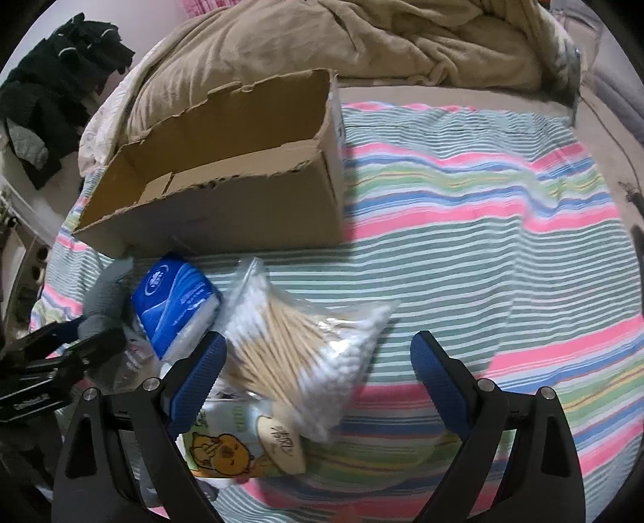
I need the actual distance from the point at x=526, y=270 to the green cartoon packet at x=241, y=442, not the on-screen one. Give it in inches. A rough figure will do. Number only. 8
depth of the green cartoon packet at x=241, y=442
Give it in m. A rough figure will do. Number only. 0.10
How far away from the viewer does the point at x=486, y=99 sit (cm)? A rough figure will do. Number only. 26
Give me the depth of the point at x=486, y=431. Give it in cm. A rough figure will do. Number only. 4
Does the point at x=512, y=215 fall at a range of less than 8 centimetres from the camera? no
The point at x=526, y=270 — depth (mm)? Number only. 115
